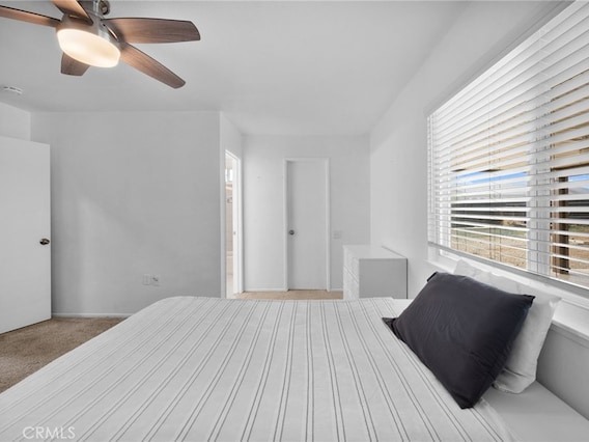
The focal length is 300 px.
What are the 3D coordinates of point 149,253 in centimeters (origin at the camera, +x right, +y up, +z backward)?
(-175, -40, -376)

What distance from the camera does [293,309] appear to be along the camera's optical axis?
1.86m

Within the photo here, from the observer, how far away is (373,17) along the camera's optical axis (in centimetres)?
184

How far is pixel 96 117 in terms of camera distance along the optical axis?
3768 millimetres

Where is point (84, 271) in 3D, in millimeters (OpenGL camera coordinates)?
(-2553, -614, -3804)

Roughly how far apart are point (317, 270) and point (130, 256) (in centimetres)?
263

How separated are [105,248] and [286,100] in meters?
2.81

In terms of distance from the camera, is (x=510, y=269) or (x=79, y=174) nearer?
(x=510, y=269)

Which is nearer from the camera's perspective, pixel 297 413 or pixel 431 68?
pixel 297 413

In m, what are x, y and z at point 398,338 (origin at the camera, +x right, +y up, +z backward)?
(0.49, -0.55, -1.40)

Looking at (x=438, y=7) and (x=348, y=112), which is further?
(x=348, y=112)

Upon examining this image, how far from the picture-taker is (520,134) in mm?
1367

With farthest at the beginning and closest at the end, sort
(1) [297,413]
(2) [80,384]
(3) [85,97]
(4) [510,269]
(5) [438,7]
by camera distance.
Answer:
(3) [85,97] → (5) [438,7] → (4) [510,269] → (2) [80,384] → (1) [297,413]

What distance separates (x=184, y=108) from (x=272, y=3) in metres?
2.18

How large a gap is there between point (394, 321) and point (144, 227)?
3.25m

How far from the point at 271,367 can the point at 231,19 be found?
1.99m

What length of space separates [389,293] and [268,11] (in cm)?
242

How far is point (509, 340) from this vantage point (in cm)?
95

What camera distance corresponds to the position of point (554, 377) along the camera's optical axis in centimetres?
103

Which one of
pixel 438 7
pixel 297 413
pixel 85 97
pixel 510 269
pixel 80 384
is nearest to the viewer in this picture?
pixel 297 413

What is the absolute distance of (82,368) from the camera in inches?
46.0

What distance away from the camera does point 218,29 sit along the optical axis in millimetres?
2020

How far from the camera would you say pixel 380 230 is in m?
3.99
